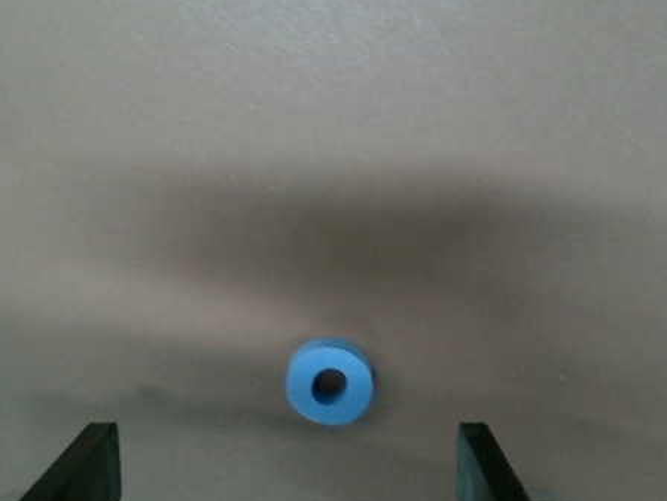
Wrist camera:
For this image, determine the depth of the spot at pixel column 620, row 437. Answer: Maybe 17.9 cm.
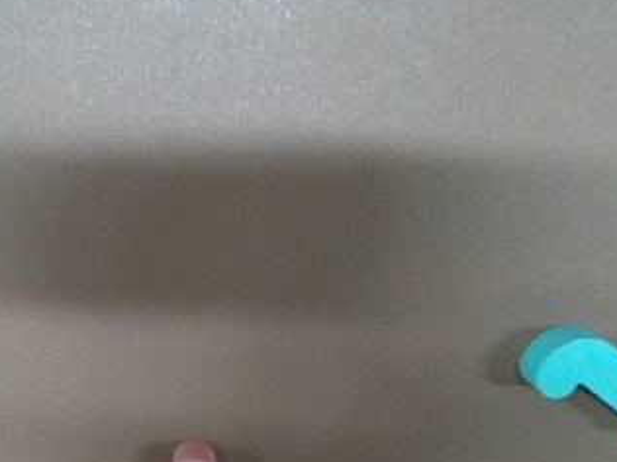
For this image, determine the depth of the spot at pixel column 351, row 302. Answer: Maybe 15.0 cm.
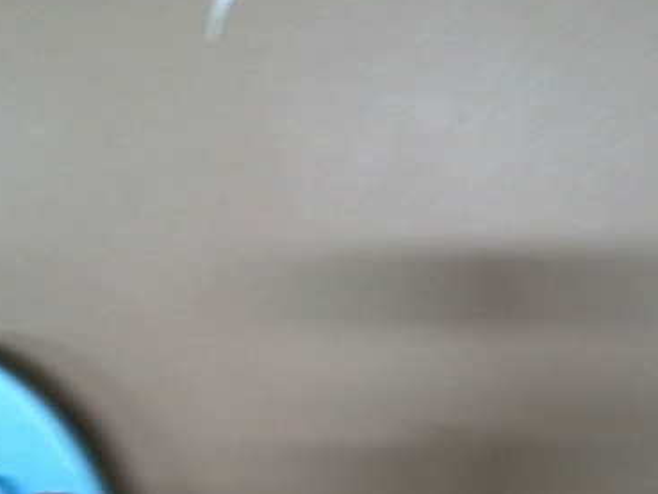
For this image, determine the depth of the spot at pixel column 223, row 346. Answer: Maybe 29.3 cm.
